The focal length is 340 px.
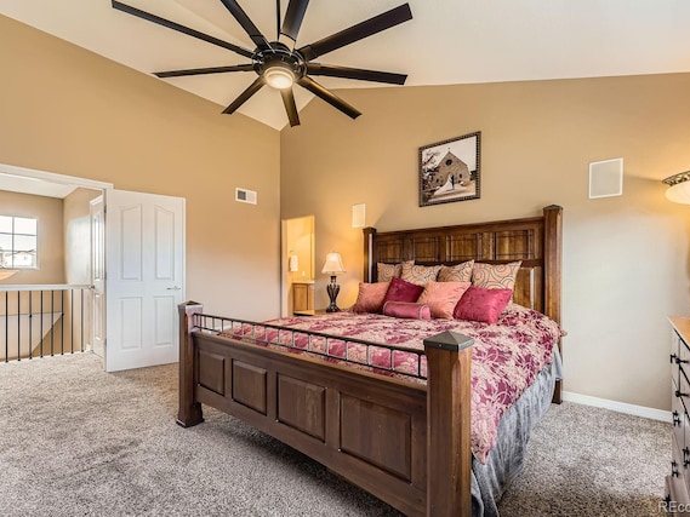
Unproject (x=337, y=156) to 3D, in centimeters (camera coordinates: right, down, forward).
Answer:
(-10, -149, 501)

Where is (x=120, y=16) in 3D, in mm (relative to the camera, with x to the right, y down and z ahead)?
(-2315, -2505, 3550)

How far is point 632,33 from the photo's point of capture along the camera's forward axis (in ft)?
7.92

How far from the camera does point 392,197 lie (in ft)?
14.4

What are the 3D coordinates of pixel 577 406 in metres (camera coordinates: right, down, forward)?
(2.05, 1.30, 2.99)

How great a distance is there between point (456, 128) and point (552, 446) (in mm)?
3101

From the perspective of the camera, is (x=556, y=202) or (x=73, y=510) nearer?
(x=73, y=510)

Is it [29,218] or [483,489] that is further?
[29,218]

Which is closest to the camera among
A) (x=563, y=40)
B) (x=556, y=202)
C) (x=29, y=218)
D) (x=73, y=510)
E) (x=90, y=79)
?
(x=73, y=510)

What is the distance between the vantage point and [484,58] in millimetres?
3166

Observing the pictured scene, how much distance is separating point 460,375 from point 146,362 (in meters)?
4.32

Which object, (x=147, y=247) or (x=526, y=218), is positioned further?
(x=147, y=247)

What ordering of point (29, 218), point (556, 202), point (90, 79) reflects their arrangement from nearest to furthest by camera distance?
1. point (556, 202)
2. point (90, 79)
3. point (29, 218)

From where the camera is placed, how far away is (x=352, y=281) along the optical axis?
185 inches

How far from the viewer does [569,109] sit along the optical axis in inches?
123

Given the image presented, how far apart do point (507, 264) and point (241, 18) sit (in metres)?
2.87

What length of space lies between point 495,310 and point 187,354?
2.41 metres

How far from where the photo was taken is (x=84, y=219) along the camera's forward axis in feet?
19.5

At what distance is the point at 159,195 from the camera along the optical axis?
4.45 meters

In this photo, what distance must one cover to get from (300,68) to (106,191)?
2937mm

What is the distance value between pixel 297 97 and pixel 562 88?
145 inches

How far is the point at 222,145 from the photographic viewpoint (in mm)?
5122

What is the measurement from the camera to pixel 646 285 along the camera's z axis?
276cm
